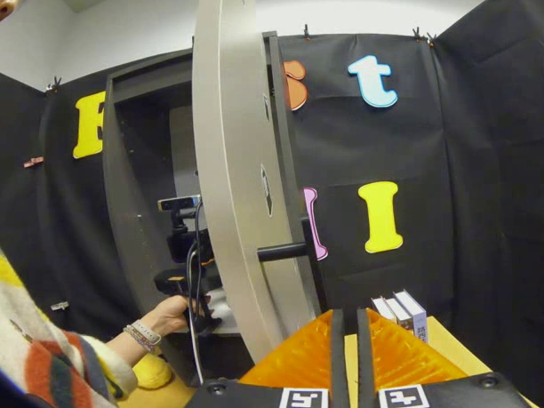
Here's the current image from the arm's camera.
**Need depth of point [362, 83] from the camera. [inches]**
~44.2 in

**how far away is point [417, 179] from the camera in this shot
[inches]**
~42.5 in

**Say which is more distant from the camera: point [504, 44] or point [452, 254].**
point [452, 254]

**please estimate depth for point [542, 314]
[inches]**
~21.6 in

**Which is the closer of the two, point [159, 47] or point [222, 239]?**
point [222, 239]

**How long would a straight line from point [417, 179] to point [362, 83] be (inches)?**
~21.6 in

